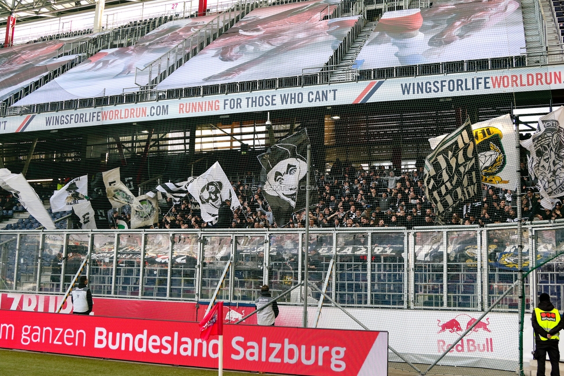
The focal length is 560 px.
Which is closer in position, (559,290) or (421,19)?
(559,290)

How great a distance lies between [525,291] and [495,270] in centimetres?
67

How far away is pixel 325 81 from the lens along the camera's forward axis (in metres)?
16.6

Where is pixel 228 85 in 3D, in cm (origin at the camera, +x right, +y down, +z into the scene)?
(-169, -325, 1764)

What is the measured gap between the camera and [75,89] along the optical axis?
20.8 meters

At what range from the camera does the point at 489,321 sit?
1101cm

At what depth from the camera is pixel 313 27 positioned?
19.7 meters

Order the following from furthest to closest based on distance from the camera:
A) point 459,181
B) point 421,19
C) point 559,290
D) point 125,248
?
point 421,19 > point 125,248 > point 459,181 > point 559,290

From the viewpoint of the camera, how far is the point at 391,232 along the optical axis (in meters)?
12.1

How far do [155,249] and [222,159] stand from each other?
19.8 feet

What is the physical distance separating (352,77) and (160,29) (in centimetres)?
1133

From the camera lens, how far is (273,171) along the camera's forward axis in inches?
599

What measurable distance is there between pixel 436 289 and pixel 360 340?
3458 mm

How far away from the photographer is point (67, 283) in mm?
15477

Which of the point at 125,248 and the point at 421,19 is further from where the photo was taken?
the point at 421,19

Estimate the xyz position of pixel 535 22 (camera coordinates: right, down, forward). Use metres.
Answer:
(7.71, -5.04, 17.00)

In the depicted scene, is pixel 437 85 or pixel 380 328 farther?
pixel 437 85

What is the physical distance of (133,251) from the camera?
576 inches

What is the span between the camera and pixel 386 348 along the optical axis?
337 inches

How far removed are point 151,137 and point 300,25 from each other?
265 inches

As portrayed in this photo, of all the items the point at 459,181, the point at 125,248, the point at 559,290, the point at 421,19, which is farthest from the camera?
the point at 421,19

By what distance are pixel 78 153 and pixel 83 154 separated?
0.61ft

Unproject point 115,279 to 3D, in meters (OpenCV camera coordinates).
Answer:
(-4.38, 2.41, 14.67)
